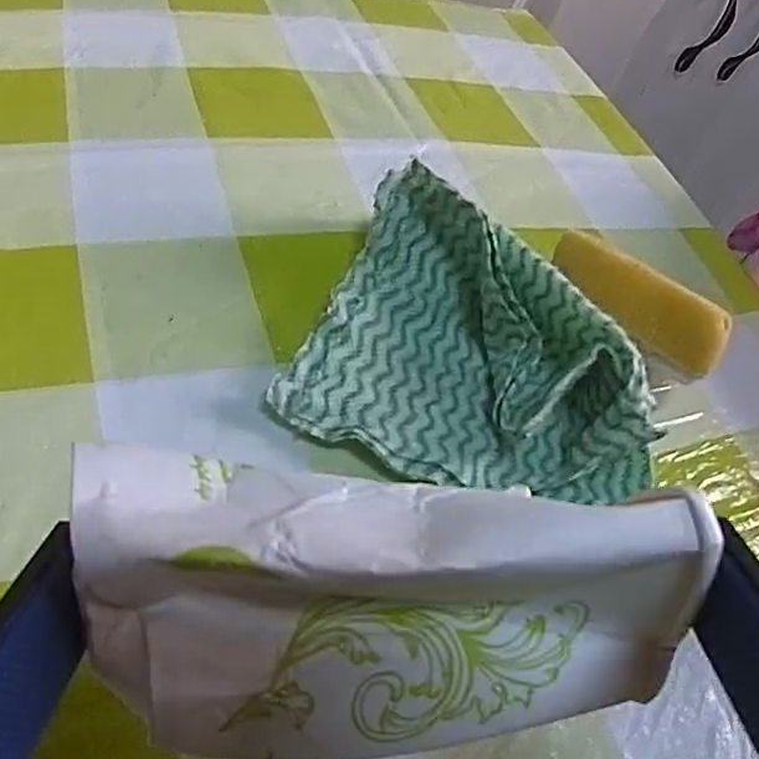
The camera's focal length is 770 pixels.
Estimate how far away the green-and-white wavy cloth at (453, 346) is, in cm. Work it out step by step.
Actual size ≈ 11.2 cm
Edges: (338, 284), (648, 453)
Size in the image = √((648 − 338)² + (453 − 284)²) = 353 px
Depth = focal length × actual size ÷ size in the image = 770 × 11.2 ÷ 353 = 24.4 cm
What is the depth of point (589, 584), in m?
0.102
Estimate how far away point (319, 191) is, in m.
0.298
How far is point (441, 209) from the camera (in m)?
0.258
